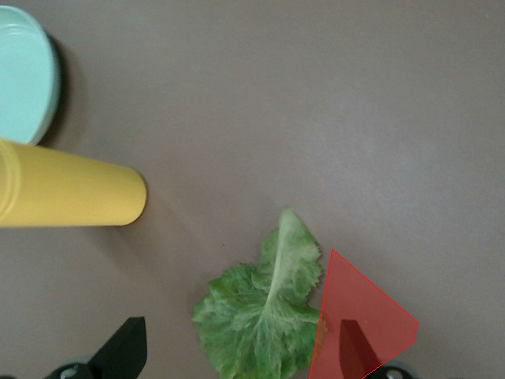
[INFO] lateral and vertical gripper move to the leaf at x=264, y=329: Right: 1 cm and down: 6 cm.
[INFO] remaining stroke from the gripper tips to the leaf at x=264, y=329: 12 cm.
